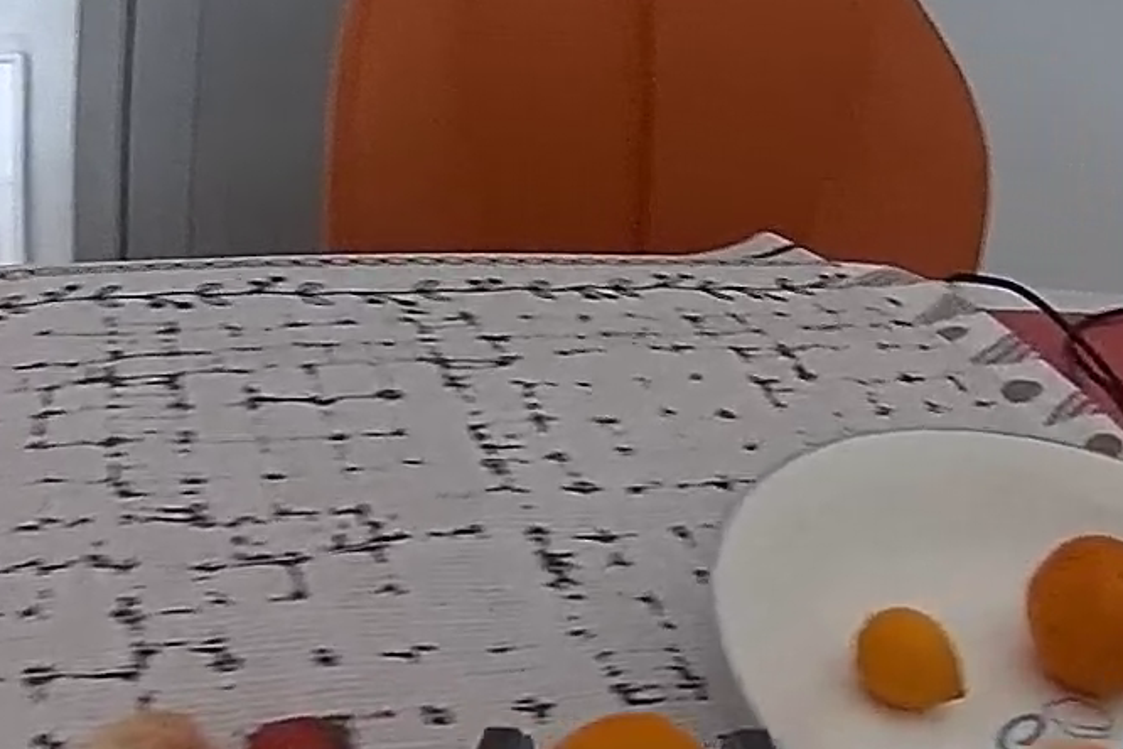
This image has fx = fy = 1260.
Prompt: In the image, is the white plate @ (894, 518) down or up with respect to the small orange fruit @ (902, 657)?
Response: up

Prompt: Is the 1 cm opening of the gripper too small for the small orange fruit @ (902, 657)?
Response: Yes.

